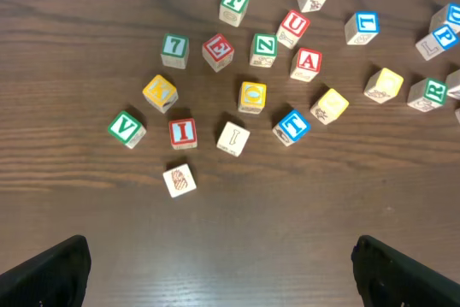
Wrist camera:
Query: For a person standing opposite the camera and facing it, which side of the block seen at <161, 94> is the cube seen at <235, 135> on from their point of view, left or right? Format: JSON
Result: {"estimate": "left"}
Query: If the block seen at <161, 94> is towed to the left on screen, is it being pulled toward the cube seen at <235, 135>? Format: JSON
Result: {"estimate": "no"}
